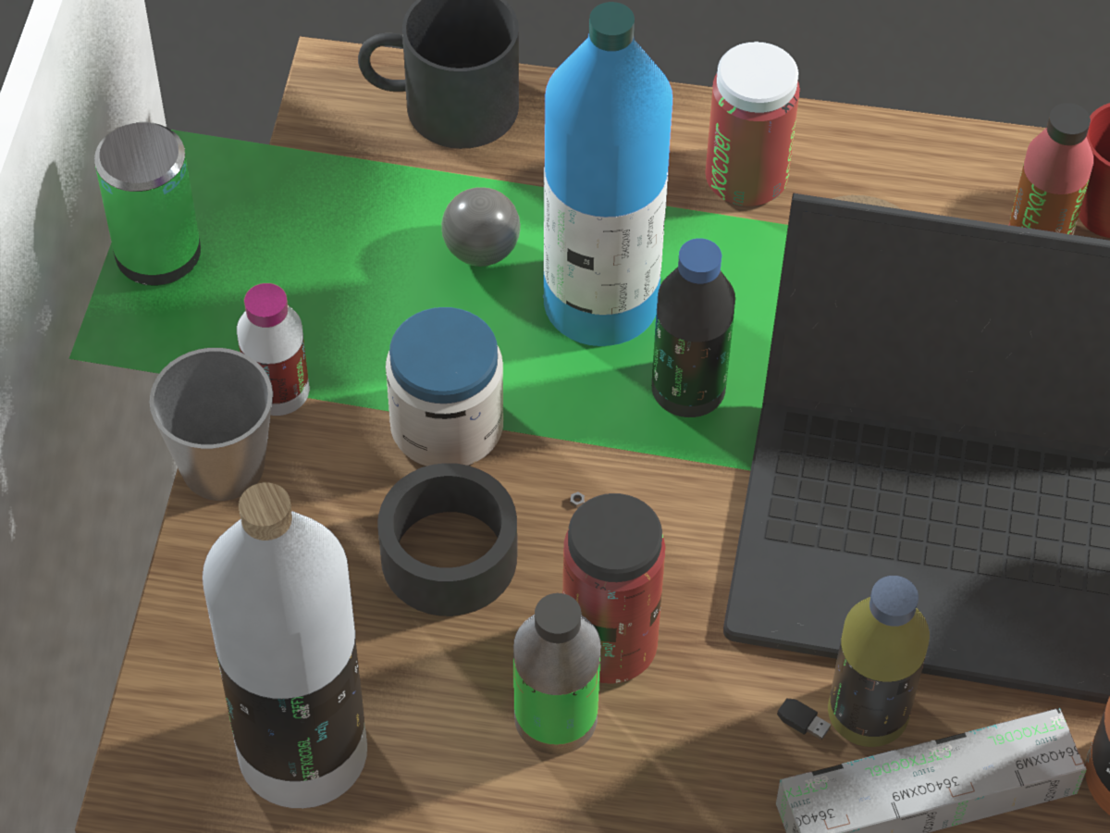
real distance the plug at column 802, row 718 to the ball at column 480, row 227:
0.45 m
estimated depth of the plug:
1.78 m
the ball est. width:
0.06 m
